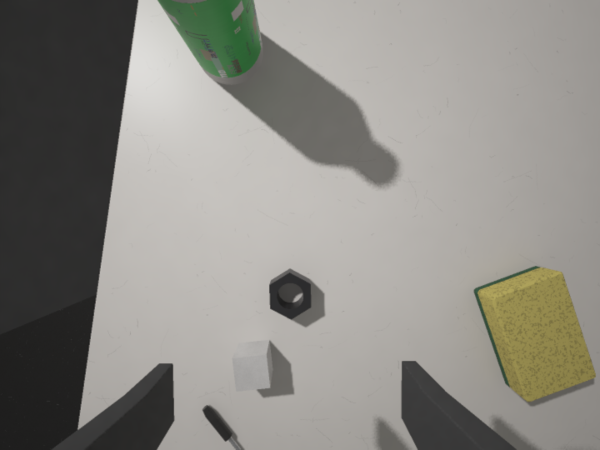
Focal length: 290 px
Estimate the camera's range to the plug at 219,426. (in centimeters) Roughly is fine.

29 cm

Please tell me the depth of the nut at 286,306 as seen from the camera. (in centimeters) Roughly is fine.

28 cm

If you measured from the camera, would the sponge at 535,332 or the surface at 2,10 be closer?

the sponge at 535,332

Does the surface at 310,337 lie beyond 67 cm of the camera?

no

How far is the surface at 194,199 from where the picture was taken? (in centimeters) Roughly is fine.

29 cm

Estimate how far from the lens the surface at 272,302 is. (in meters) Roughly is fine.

0.27 m

